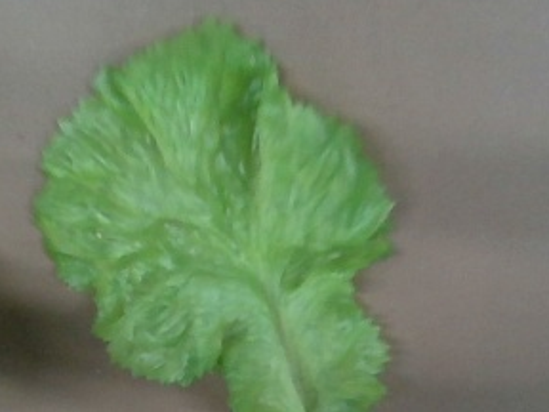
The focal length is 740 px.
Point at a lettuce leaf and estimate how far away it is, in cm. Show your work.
Location: (216, 210)
Edges: (79, 104), (378, 376)
Size in pixels = √((378 − 79)² + (376 − 104)²) = 404 px
Actual size ≈ 14.3 cm
Depth = focal length × actual size / size in pixels = 740 × 14.3 / 404 = 26.2 cm
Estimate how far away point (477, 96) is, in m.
0.25
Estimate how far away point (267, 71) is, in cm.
24.2
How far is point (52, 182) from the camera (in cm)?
25.7
